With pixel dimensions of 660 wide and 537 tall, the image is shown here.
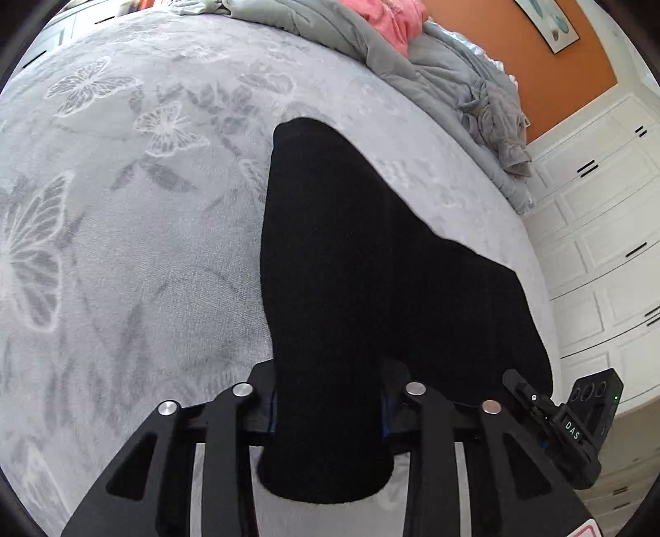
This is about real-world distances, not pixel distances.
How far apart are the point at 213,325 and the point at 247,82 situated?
28.4 centimetres

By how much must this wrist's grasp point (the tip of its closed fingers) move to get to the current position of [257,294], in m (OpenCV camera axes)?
(-0.044, -0.025, 0.020)

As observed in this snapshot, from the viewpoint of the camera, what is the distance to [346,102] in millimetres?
348

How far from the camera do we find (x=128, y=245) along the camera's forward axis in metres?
0.112

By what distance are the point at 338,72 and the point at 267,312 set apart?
54.0 centimetres

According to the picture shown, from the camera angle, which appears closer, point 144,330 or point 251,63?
point 144,330

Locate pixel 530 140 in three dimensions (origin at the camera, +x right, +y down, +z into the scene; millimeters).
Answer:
(1711, -1181, 1453)

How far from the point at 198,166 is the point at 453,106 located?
44.55 inches

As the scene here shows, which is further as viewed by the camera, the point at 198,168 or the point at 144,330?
the point at 198,168

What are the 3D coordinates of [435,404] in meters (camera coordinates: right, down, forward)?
(0.033, 0.041, 0.070)

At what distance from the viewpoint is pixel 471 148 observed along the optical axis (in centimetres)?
80.4

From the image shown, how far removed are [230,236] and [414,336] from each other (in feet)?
0.517

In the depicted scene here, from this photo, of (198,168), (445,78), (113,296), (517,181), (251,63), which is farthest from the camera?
(517,181)

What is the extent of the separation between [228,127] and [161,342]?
18.6 centimetres

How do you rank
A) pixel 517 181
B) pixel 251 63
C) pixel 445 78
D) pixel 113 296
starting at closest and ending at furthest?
pixel 113 296 < pixel 251 63 < pixel 445 78 < pixel 517 181

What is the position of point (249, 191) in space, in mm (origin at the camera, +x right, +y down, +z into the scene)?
(-61, -64, 175)

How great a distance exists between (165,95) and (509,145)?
1.193m

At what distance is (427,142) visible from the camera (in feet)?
1.669

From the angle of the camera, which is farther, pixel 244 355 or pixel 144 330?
pixel 244 355

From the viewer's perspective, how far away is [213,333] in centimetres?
12.6

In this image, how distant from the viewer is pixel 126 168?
0.122m

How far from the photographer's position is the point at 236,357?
0.128 metres

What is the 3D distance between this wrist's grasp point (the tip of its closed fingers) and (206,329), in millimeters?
67

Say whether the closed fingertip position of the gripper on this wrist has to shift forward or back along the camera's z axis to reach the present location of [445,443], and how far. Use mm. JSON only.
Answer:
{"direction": "back", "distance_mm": 77}

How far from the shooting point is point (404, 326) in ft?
0.652

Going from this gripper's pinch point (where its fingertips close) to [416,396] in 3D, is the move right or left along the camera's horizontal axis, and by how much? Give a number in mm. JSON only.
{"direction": "right", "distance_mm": 29}

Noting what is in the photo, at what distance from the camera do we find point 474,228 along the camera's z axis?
0.433 metres
